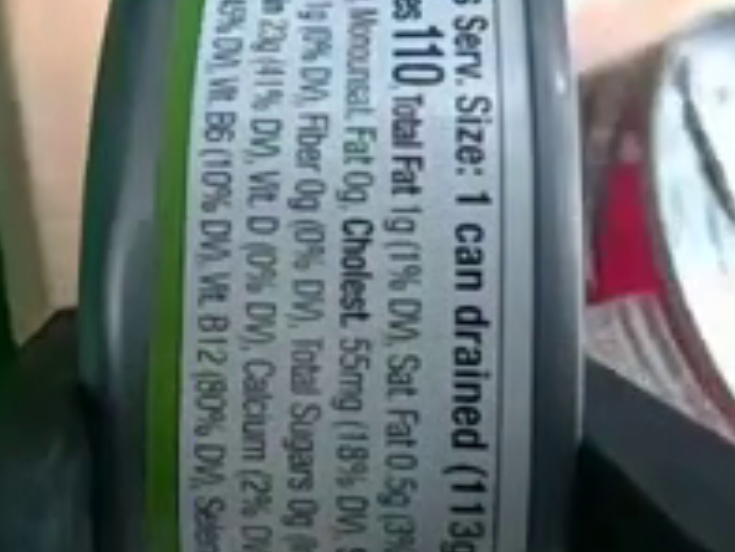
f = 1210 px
The green-labelled can seen at (333,311) sits 83 mm from the camera.
Measured from the camera, the spot at pixel (401,292) is 83 mm away.
Seen from the camera, the spot at pixel (438,20) lies at a depth of 89 mm.
The depth of the spot at pixel (636,501) is 76 mm.
From the look of it, the spot at pixel (374,393) is 83 mm from the camera.
